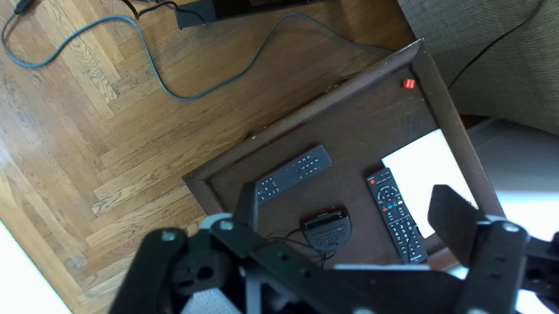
The additional distance from the camera to the spot at pixel (18, 117), beyond the washed-out paper @ (430, 175), is 639 millimeters.
The camera sees the spot at pixel (414, 145) at a depth of 622 millimeters.
Between the spot at pixel (411, 108) and the spot at pixel (125, 179), the one closer to the camera is the spot at pixel (411, 108).
Of the pair the remote @ (299, 172) and the spot at pixel (146, 121), the one farther out is the spot at pixel (146, 121).
The table @ (371, 124) has a depth from the camera of 614 millimeters.
